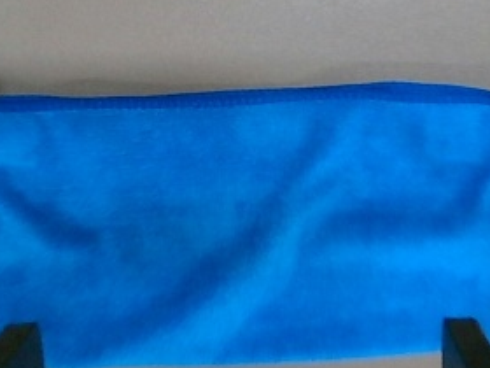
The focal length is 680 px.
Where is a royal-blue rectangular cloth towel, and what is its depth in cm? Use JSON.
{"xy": [289, 223], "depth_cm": 35.2}
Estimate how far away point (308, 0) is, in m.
0.345
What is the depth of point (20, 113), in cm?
34.7
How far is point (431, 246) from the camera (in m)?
0.352
